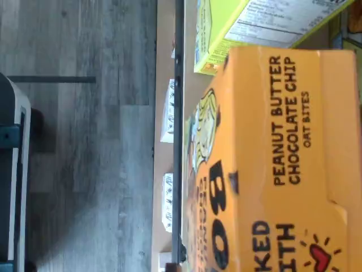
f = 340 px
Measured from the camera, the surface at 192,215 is 0.203 m away.
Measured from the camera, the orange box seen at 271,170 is 0.120 m away.
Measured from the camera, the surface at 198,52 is 0.261 m away.
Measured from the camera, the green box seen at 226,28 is 0.198 m away.
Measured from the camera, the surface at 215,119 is 0.143 m away.
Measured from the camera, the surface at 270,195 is 0.119 m away.
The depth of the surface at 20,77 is 0.974 m.
